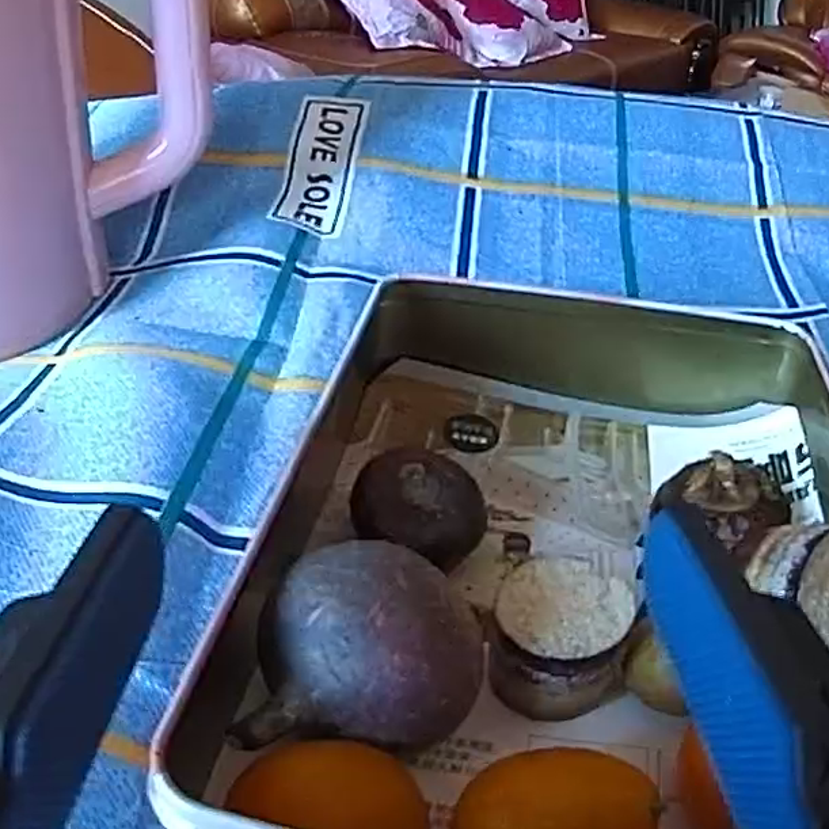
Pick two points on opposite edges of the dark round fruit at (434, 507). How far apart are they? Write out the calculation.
Actual span ≈ 3.7 cm
Opposite edges: (357, 476), (485, 529)
Span in pixels = √((485 − 357)² + (529 − 476)²) = 139 px
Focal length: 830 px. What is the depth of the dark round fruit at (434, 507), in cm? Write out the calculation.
Distance from the camera = focal length × actual span ÷ span in pixels = 830 × 3.7 ÷ 139 = 22.1 cm
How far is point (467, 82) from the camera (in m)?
0.462
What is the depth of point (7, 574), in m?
0.201
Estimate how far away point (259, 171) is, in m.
0.419
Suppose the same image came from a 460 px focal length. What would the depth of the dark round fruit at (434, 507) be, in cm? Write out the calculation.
Distance from the camera = focal length × actual span ÷ span in pixels = 460 × 3.7 ÷ 139 = 12.2 cm
